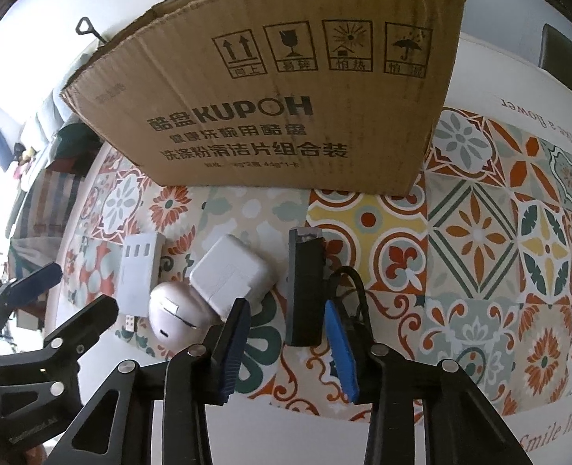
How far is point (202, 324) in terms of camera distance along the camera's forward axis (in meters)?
0.141

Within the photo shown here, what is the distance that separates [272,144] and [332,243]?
0.258ft

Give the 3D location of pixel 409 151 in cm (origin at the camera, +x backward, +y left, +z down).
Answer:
(-11.4, -6.6, -4.5)

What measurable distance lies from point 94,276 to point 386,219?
1.004ft

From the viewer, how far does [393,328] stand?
0.450 feet

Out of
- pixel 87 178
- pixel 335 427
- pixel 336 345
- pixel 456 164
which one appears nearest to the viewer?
pixel 336 345

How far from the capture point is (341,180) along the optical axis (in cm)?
16.1

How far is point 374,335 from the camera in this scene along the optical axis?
13.9cm

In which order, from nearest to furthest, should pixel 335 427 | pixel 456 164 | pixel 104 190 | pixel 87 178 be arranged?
1. pixel 335 427
2. pixel 456 164
3. pixel 104 190
4. pixel 87 178

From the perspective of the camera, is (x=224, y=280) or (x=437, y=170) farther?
(x=437, y=170)

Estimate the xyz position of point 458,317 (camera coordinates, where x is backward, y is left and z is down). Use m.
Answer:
(-0.128, -0.117, 0.056)

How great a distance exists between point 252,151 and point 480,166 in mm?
195

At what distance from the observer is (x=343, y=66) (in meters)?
0.076

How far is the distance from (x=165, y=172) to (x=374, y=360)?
0.206m

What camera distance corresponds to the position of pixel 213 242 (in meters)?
0.190

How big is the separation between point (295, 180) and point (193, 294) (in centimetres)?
10.7

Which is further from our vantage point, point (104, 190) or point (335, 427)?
point (104, 190)

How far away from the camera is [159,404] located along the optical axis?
0.149m

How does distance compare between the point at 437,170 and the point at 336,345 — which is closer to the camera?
the point at 336,345

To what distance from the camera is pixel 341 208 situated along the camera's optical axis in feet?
0.576

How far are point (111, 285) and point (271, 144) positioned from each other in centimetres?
21.4

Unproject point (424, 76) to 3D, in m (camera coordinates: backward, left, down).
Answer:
(-0.068, -0.053, -0.061)

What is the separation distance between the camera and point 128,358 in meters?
0.170
